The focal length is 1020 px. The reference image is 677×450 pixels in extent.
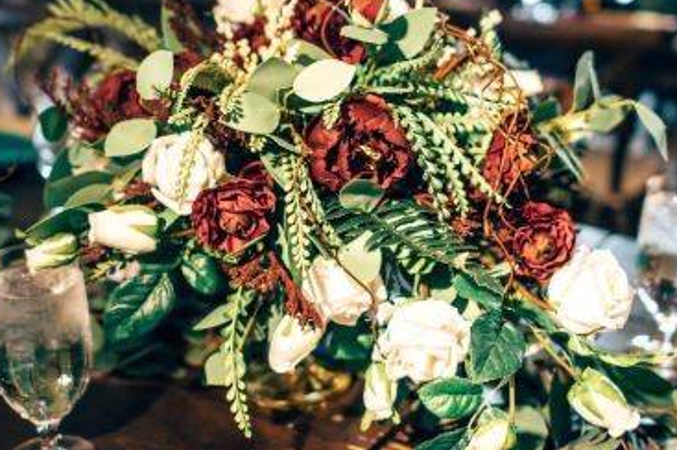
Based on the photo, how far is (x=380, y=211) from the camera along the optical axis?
0.81 metres

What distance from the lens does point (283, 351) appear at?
0.79 m

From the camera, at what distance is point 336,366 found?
3.17ft

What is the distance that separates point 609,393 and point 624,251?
604 millimetres

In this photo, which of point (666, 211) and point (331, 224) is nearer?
point (331, 224)

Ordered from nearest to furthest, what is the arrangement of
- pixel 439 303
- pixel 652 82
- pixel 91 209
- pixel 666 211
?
pixel 439 303
pixel 91 209
pixel 666 211
pixel 652 82

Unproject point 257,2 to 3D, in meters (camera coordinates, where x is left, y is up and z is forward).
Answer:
(0.07, 0.20, 0.91)

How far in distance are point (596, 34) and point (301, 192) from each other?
2267 millimetres

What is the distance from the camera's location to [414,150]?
2.62ft

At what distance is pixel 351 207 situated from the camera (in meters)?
0.79

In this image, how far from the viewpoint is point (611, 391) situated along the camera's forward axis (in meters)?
0.76

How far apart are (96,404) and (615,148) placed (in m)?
3.61

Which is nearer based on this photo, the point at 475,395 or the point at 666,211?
the point at 475,395

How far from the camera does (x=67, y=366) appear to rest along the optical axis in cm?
82

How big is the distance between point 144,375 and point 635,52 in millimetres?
2024

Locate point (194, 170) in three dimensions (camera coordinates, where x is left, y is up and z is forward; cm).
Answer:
(11, 4, 78)

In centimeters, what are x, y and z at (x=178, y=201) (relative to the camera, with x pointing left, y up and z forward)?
(12, 2, 79)

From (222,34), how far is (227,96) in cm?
13

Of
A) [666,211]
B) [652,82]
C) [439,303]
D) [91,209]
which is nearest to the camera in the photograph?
[439,303]

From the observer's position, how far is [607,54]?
289cm

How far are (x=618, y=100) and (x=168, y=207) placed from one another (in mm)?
399

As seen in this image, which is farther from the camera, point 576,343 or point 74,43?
point 74,43

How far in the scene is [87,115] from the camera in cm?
92
